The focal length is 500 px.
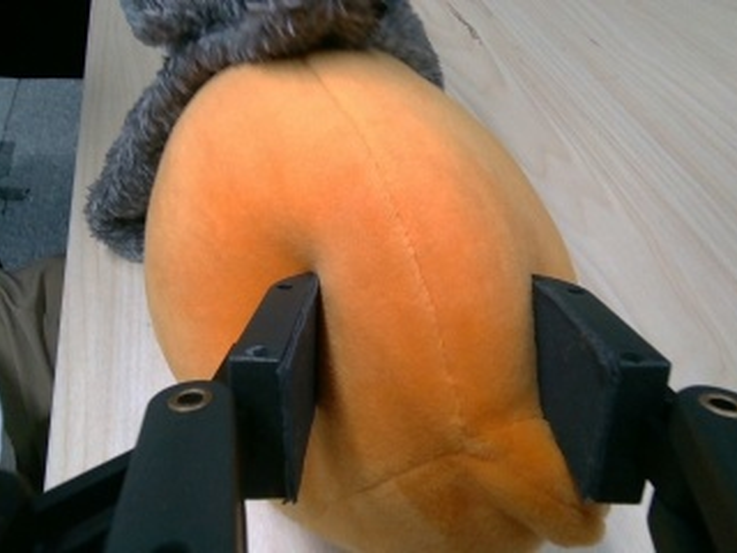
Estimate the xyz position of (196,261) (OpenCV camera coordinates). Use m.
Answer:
(-0.034, -0.003, 0.100)

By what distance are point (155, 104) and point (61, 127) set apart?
1462 mm

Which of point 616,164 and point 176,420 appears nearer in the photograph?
point 176,420

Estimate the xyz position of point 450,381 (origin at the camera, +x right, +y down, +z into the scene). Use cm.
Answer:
(1.3, 1.7, 8.2)

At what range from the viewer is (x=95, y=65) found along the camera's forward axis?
1.069 feet

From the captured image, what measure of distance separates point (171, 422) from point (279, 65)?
0.250 feet

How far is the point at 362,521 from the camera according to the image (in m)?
0.09

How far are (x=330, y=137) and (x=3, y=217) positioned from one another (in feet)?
4.41

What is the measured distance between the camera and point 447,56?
1.111 feet

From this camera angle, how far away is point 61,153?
1279 millimetres

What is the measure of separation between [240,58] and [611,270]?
188 mm

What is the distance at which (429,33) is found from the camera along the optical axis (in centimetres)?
35.7

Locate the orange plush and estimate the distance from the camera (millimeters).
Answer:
(383,197), 86 millimeters

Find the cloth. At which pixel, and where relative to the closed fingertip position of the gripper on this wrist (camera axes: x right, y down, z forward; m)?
(233, 44), offset (-0.040, -0.057, -0.003)

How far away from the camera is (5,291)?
1.030ft

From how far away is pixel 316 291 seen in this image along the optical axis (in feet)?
0.30

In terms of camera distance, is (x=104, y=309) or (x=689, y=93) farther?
(x=689, y=93)

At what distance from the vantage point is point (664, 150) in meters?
0.28

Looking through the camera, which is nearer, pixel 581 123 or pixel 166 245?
pixel 166 245
